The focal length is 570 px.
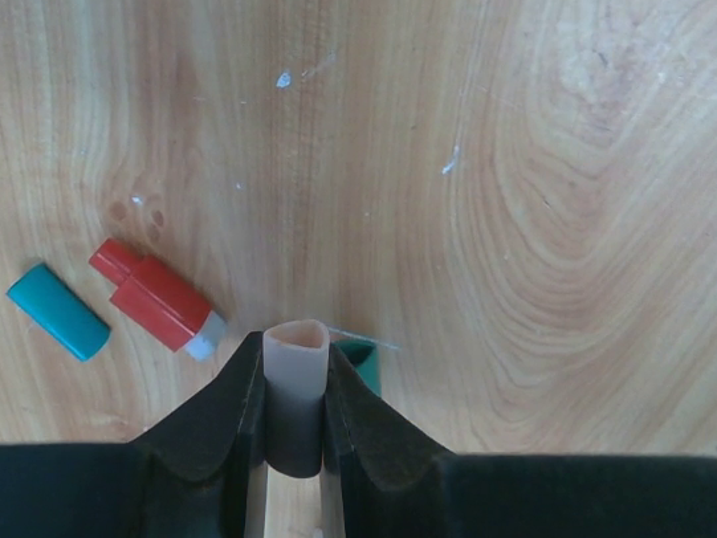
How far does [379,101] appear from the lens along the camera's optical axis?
121mm

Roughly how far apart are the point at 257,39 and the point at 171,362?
10.2cm

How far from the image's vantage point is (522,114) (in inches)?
4.70

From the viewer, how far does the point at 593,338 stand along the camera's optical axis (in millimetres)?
148

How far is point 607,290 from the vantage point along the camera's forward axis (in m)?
0.14

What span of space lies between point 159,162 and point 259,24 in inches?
1.65

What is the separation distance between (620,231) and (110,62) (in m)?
0.12

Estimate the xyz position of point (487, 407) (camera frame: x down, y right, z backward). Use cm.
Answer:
(3.9, 3.6, -16.6)

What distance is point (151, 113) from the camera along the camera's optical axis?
0.421ft

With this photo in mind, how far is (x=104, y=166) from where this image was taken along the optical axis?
5.42 inches

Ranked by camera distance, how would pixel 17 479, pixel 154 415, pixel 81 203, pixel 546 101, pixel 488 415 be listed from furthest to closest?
1. pixel 154 415
2. pixel 488 415
3. pixel 81 203
4. pixel 546 101
5. pixel 17 479

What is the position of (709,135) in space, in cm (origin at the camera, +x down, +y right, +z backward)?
(-2.6, 6.7, -11.8)

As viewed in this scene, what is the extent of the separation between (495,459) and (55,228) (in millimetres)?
149

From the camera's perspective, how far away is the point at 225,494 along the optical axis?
5.8 centimetres

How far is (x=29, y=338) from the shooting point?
17.6 centimetres

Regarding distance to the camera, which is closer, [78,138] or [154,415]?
[78,138]

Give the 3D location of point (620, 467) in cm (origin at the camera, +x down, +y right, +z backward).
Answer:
(1.2, 1.6, -3.6)

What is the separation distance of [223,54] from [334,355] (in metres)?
0.07

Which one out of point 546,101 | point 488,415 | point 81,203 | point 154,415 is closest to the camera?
point 546,101

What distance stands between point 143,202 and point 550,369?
4.49 inches

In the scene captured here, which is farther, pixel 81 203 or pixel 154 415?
pixel 154 415

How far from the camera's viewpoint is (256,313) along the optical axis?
0.16 metres
